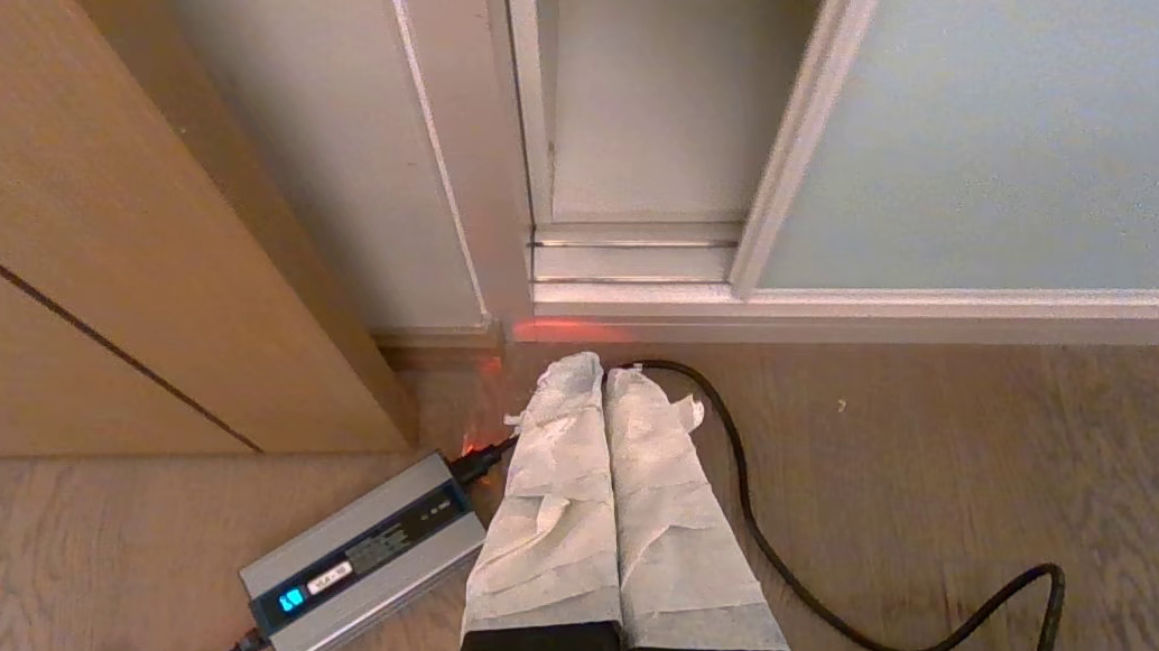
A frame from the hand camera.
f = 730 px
Compute the real length of the small grey power box at (342,575). (Unit: centimeters)
22.0 centimeters.

Planning a pinch grasp on the small grey power box at (342,575): how wide is it (centimeters)?
10.6 centimeters.

I'd like the distance from the camera to the small grey power box at (342,575). (Unit: centimeters)
66.9 centimeters.

